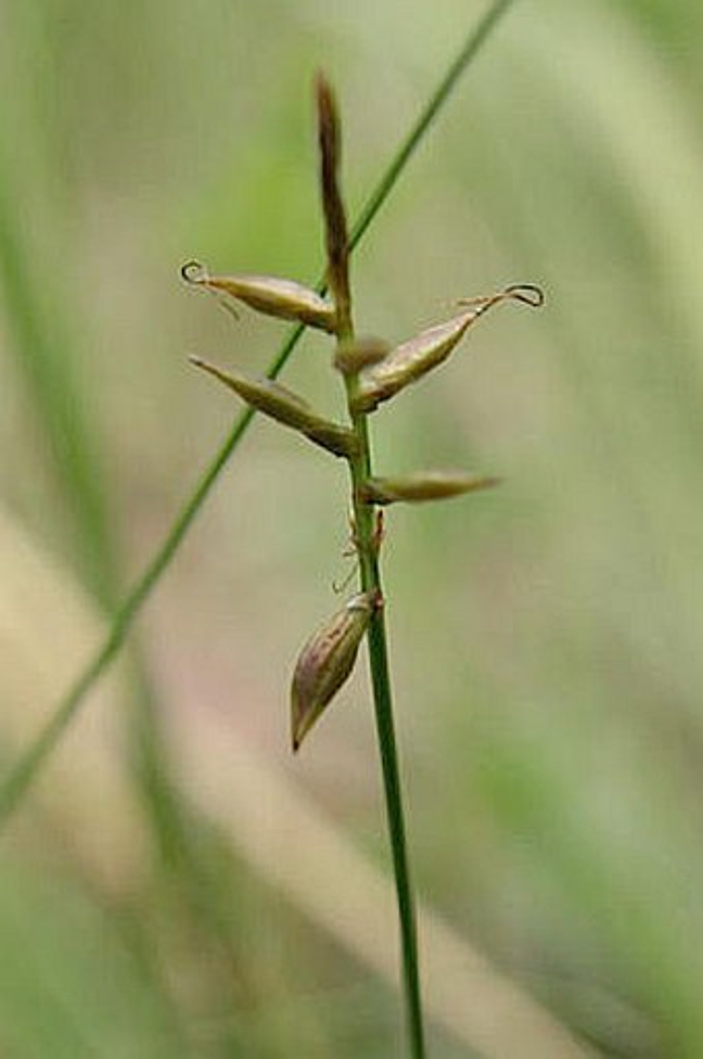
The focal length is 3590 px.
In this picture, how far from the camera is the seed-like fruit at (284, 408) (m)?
0.105m or so.
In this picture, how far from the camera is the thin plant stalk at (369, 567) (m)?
0.108m or so.
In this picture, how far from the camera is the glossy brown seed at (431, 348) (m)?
0.106m or so.
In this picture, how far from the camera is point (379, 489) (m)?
0.105m or so.
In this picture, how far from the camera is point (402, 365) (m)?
0.106m or so.
